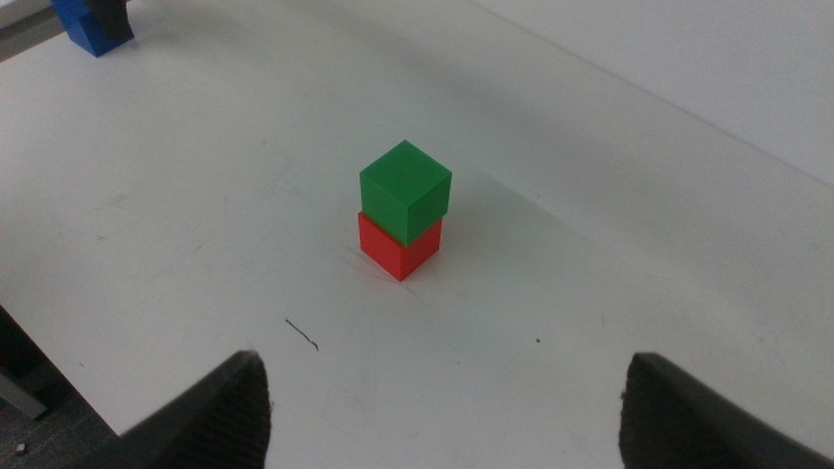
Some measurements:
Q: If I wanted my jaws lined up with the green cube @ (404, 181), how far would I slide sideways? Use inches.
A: left: 0.7 in
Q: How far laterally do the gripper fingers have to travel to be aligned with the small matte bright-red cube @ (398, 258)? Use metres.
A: left: 0.024 m
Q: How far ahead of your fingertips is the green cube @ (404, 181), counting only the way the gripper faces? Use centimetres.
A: 32.0 cm
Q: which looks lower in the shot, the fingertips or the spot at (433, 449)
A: the spot at (433, 449)
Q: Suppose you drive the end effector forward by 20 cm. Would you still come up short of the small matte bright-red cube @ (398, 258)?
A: yes
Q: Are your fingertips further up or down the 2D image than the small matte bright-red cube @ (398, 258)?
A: down
